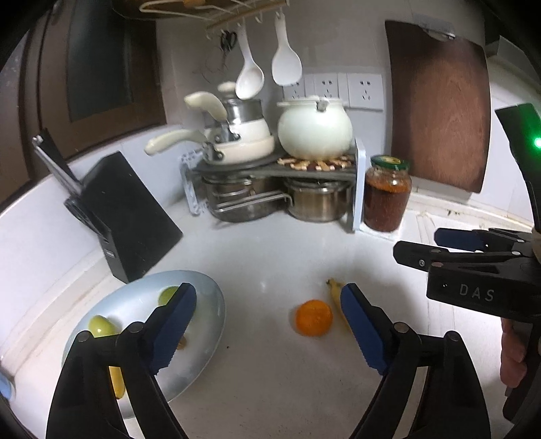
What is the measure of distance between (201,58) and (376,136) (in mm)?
503

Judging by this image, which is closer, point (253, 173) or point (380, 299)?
point (380, 299)

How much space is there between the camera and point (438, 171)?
0.347 metres

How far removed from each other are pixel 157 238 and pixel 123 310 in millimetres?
159

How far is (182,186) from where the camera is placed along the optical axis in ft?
1.719

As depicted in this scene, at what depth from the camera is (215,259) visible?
1.231 ft

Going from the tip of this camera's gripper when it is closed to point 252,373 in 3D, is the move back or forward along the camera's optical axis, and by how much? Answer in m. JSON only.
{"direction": "forward", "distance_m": 0.062}

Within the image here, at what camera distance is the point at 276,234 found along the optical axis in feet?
1.389

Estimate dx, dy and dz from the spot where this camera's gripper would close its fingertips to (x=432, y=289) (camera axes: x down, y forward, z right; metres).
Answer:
(-0.003, -0.050, 0.087)

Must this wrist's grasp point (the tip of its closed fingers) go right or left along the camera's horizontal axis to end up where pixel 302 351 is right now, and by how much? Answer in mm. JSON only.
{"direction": "right", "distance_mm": 41}

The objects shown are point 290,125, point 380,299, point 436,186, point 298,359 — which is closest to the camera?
point 298,359

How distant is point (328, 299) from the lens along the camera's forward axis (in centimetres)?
27.3

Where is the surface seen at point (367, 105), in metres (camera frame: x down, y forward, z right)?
(-0.288, 0.380, 0.232)

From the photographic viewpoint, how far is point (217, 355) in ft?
0.703

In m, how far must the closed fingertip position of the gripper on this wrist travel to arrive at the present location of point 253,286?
0.190

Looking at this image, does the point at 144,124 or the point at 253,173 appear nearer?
the point at 253,173

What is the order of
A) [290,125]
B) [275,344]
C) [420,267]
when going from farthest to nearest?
[290,125], [275,344], [420,267]

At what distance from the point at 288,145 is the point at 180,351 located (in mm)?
395

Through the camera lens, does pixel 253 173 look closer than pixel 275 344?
No

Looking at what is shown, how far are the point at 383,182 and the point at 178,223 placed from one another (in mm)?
484

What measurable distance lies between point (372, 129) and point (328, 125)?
0.166 metres

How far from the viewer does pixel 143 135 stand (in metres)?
0.383

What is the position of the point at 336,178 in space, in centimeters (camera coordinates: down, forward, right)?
(-8.9, 34.0, 11.9)

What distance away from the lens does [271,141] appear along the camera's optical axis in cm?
42.9

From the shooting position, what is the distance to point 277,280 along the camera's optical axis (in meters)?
0.315

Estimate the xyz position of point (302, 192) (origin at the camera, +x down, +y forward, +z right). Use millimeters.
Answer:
(-73, 409, 69)

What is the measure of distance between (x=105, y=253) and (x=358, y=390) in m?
0.457
